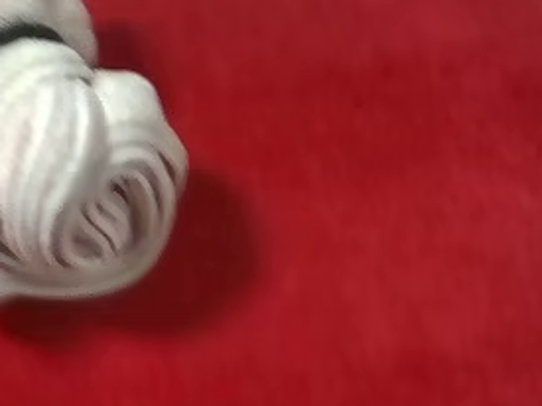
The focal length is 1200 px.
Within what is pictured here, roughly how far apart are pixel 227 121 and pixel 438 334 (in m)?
0.144

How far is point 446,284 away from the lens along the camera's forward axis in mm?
497

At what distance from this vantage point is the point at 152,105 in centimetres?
45.8

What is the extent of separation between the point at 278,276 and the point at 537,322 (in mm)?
104

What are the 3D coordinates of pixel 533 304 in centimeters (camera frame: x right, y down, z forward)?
(10.5, 4.1, 49.4)

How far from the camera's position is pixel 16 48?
1.502 ft

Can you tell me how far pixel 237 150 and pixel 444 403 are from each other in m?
0.152

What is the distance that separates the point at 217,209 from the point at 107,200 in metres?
0.086

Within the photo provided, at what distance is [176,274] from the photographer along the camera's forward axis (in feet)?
1.619

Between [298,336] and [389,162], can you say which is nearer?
[298,336]

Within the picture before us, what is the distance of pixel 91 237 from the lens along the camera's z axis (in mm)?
444

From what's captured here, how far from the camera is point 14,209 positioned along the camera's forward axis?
428 mm

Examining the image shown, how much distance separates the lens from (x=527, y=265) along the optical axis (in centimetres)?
50.7

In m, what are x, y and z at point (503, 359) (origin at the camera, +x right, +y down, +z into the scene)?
(0.090, 0.061, 0.475)

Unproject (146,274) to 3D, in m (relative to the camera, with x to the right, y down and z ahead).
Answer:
(-0.051, 0.030, 0.492)

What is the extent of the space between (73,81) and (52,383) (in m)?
0.115

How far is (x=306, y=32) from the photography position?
59.8 centimetres

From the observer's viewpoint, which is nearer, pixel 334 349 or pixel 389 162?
pixel 334 349

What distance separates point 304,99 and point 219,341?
14.4cm

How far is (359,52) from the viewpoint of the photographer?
1.937ft
